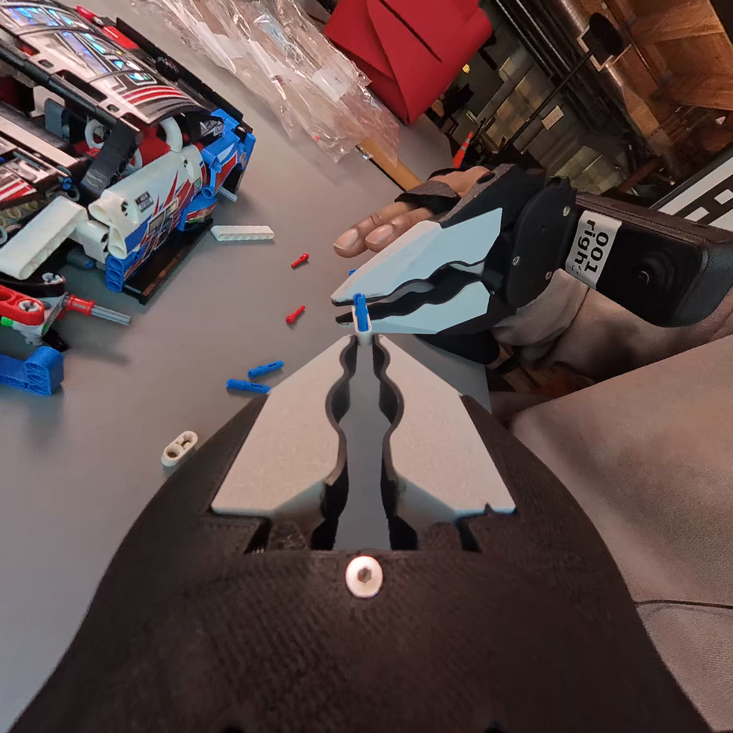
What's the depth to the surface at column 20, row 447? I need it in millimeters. It's about 113 mm away.
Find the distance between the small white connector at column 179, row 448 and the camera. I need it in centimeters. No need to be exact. Roughly 14 cm from the viewpoint.
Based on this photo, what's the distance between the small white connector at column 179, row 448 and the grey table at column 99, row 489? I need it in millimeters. About 29 mm, straight-line.
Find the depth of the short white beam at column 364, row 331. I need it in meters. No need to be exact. Its depth is about 0.14 m.
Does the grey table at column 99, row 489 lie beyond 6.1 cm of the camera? Yes.
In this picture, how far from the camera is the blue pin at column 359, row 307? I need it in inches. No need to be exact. About 6 in.
